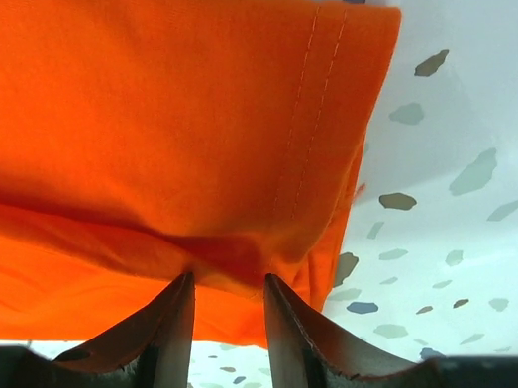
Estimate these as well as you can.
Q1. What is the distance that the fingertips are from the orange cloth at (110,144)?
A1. 0.065 metres

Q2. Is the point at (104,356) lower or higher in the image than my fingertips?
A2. lower

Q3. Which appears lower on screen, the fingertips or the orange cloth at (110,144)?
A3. the fingertips

